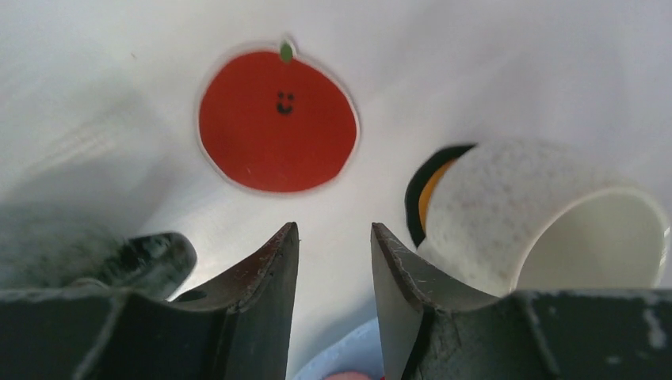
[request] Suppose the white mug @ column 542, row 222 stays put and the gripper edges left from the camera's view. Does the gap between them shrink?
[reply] No.
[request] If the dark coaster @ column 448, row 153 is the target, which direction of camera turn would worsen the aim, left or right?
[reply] Left.
